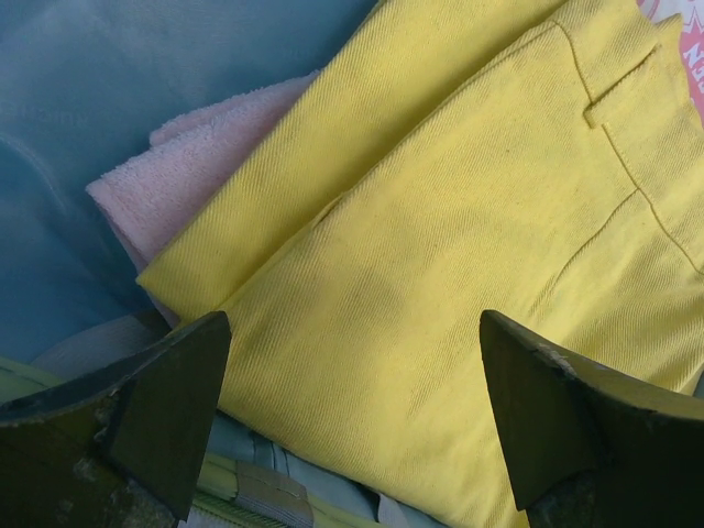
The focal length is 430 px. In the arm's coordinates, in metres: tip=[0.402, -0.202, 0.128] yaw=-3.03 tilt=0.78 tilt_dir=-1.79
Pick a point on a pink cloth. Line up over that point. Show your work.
Pink cloth: at (150, 197)
Going straight down, the gripper lands at: (340, 307)
Offset right in the image ≈ -0.068 m
Offset up in the image ≈ 0.043 m
Image right, in the arm's axes = (cos(yaw), sin(yaw)) = (cos(-3.03), sin(-3.03)) = (-0.994, -0.111)
Image up, in the arm's axes = (-sin(yaw), cos(yaw)) = (0.111, -0.994)
Move = offset right · image right + offset up · image up = -0.068 · (-0.994, -0.111) + 0.043 · (0.111, -0.994) = (0.072, -0.035) m
New position = tip + move = (0.402, -0.202) + (0.072, -0.035) = (0.474, -0.237) m
Length of the move = √(0.072² + (-0.035)²) = 0.080 m
Lined up to begin with (within 0.02 m)? 0.080 ≥ 0.02, so no
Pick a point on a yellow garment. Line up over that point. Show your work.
Yellow garment: at (541, 200)
Going straight down, the gripper lands at: (340, 307)
Offset right in the image ≈ 0.109 m
Offset up in the image ≈ 0.039 m
Image right, in the arm's axes = (cos(yaw), sin(yaw)) = (cos(-3.03), sin(-3.03)) = (-0.994, -0.111)
Image up, in the arm's axes = (-sin(yaw), cos(yaw)) = (0.111, -0.994)
Move = offset right · image right + offset up · image up = 0.109 · (-0.994, -0.111) + 0.039 · (0.111, -0.994) = (-0.104, -0.051) m
New position = tip + move = (0.402, -0.202) + (-0.104, -0.051) = (0.298, -0.253) m
Length of the move = √((-0.104)² + (-0.051)²) = 0.116 m
Lined up to begin with (within 0.02 m)? 0.116 ≥ 0.02, so no
